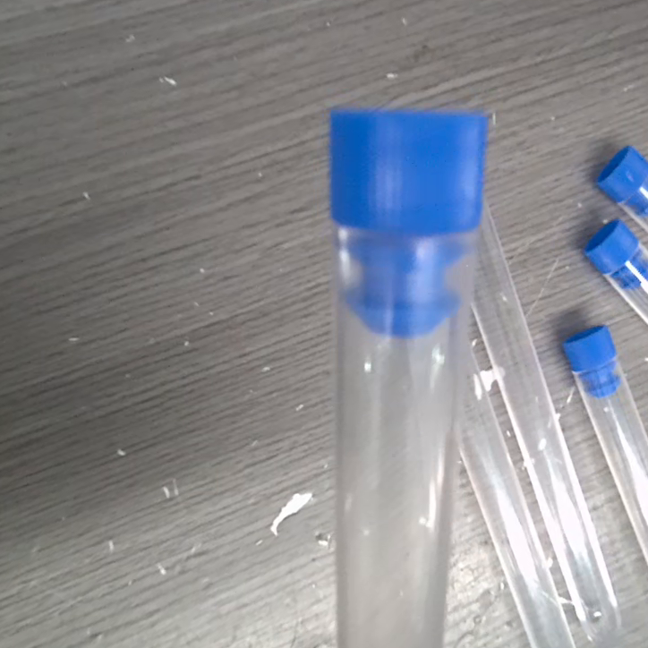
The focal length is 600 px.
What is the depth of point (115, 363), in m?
0.175
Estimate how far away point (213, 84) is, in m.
0.180
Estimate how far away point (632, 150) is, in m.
0.195
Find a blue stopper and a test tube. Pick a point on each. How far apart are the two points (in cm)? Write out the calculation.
Blue stopper: at (589, 349), depth ≈ 19.3 cm
Test tube: at (631, 182), depth ≈ 19.5 cm
Offset across the image ≈ 5.3 cm
Depth offset = 19.5 − 19.3 = 0.2 cm
Straight-line distance = √(offset across the image² + depth offset²) = √(5.3² + 0.2²) = 5.3 cm
